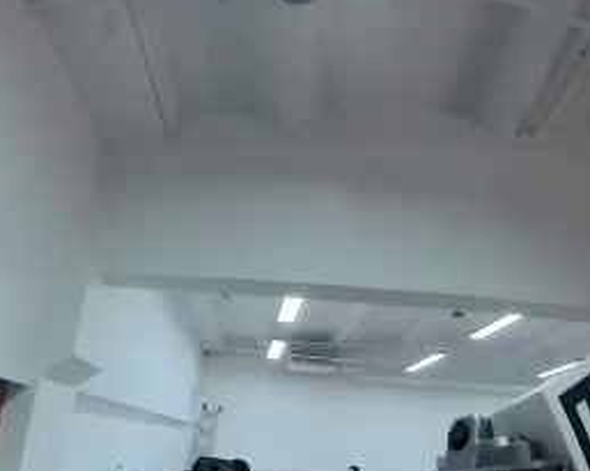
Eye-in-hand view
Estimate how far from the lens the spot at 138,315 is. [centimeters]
292
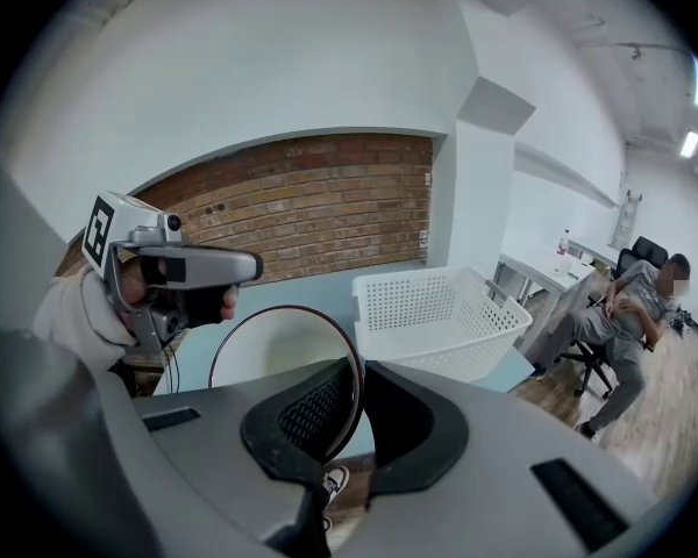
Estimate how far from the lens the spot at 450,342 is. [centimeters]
47
